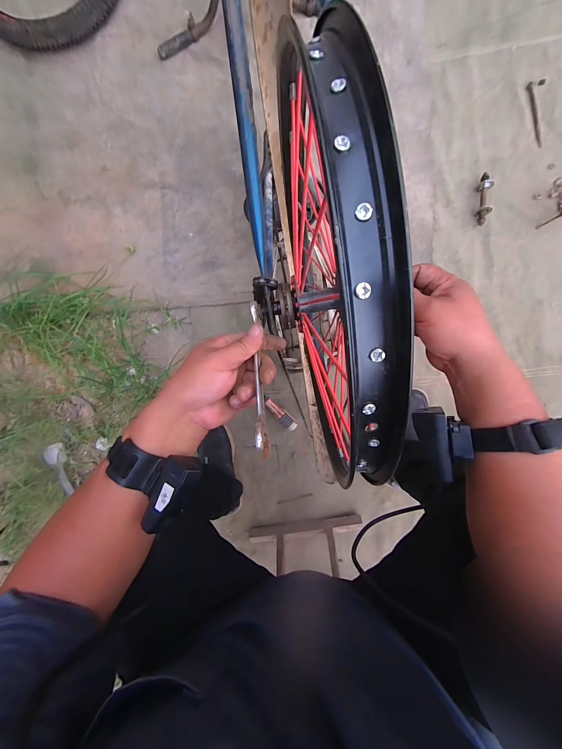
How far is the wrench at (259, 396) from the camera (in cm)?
27.5
